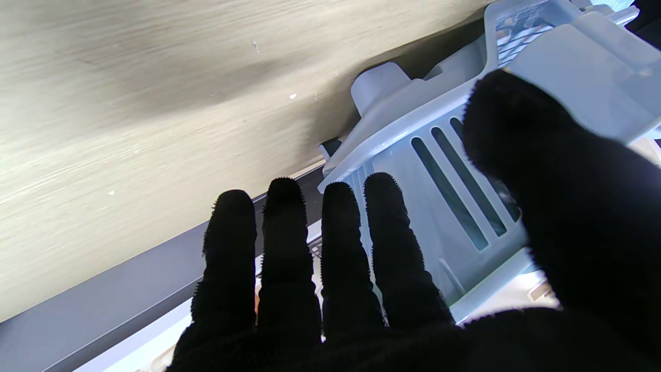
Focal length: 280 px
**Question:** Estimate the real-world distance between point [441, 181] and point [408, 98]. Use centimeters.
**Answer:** 7.5

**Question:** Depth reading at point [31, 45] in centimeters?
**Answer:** 8.8

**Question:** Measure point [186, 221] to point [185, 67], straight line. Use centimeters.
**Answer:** 35.3

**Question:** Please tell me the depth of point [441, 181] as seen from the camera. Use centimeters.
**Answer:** 22.4

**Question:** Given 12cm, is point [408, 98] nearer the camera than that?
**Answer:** No.

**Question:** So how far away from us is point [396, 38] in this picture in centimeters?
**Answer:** 22.6

